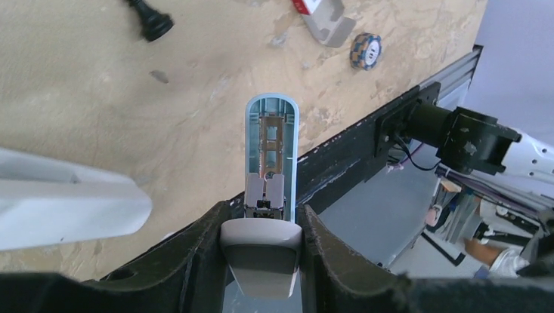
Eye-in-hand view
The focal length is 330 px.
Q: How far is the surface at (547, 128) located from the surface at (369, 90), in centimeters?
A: roughly 48.6 cm
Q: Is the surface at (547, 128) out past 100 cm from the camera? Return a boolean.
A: false
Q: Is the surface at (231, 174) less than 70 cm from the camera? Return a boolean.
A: true
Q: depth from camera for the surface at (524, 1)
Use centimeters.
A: roughly 59.6 cm
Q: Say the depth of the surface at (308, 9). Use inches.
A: roughly 10.6 in
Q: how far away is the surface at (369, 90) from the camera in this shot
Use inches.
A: roughly 17.0 in
